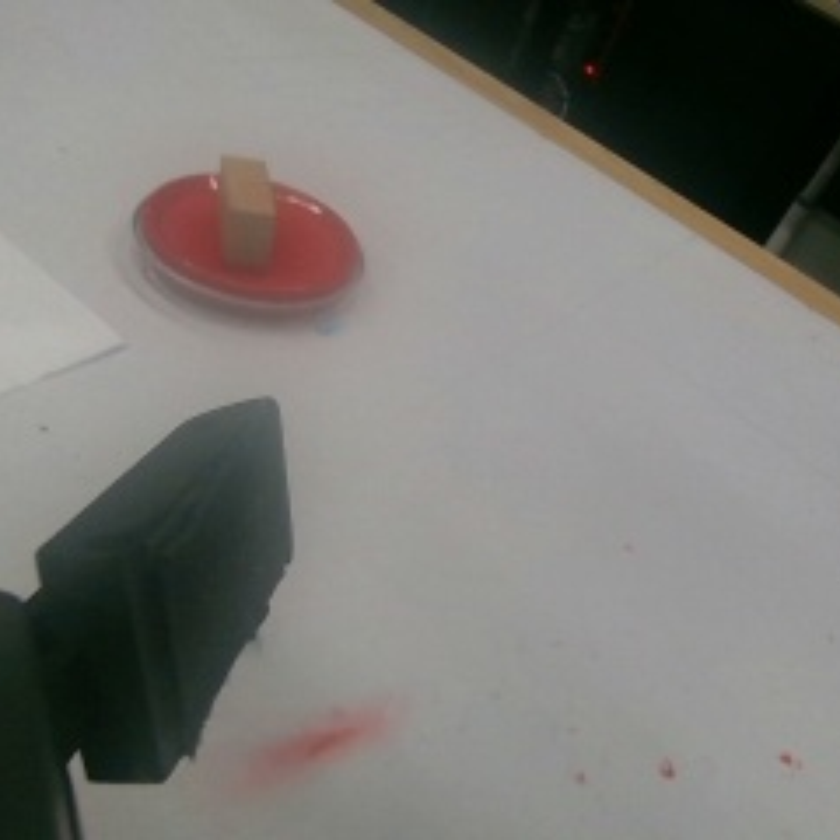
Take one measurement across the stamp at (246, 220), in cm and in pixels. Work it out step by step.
Real size ≈ 3.8 cm
Edges: (246, 159), (246, 267)
Size in the image = 267 − 159 = 108 px
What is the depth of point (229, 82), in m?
0.388
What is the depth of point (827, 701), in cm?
23.0
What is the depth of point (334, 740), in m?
0.169
